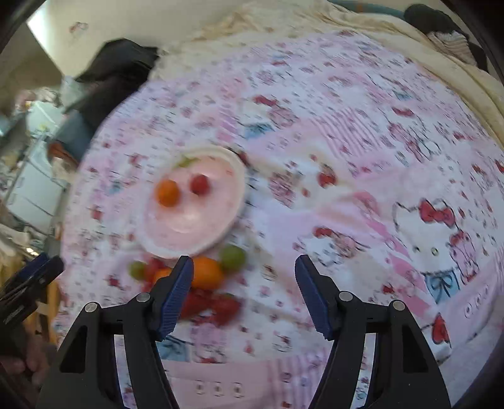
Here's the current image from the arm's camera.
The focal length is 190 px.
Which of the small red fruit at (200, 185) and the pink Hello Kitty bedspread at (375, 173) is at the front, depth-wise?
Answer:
the pink Hello Kitty bedspread
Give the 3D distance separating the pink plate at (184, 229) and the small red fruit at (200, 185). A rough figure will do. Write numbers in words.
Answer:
seventy millimetres
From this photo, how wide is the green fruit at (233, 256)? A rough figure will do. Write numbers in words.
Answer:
thirty millimetres
